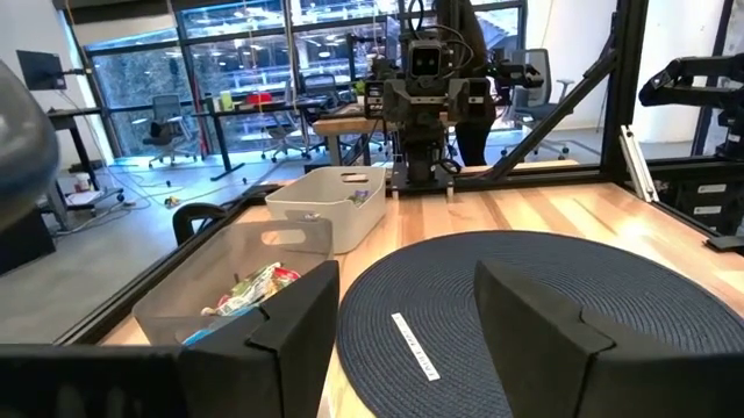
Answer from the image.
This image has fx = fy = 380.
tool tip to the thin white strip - 0.268 m.
